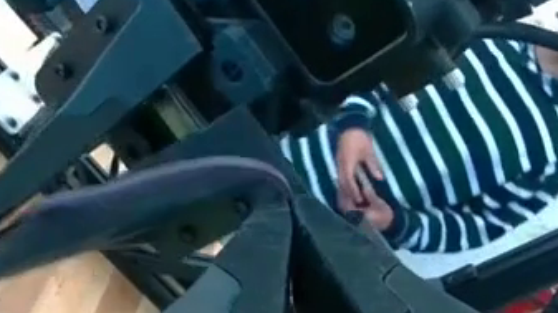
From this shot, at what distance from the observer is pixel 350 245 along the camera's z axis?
0.082 metres

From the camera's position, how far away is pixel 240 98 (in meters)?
0.161

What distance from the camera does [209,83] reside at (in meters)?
0.161

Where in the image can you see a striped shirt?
[489,159]

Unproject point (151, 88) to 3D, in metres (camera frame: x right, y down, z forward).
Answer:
(-0.034, -0.018, 0.141)

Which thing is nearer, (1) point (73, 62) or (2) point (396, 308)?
(2) point (396, 308)

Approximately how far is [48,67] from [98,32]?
2.7 cm

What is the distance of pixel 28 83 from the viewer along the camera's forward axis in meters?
0.531

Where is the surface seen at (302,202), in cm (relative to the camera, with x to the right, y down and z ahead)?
(0.4, 0.9, 10.2)

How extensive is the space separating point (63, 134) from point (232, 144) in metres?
0.044

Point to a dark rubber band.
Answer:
[192,178]

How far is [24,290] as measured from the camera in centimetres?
43.7

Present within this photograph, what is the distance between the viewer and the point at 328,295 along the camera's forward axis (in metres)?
0.076

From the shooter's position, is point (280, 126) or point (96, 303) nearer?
point (280, 126)

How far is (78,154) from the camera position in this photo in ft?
0.412

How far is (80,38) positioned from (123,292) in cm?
43.8

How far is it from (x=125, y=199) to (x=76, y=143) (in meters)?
0.018

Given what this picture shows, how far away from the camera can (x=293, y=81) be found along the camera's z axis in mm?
165

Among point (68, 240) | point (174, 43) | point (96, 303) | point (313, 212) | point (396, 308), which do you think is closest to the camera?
point (396, 308)
